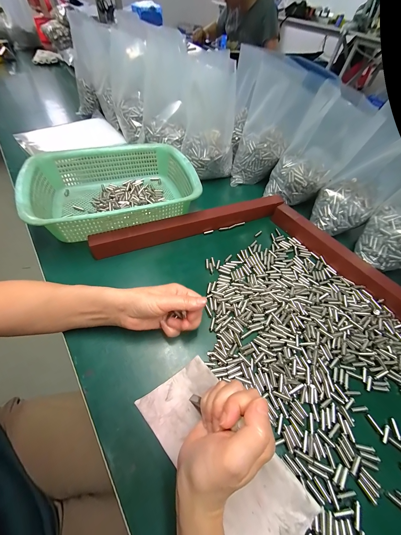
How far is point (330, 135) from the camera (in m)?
0.382
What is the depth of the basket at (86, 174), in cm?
41.5
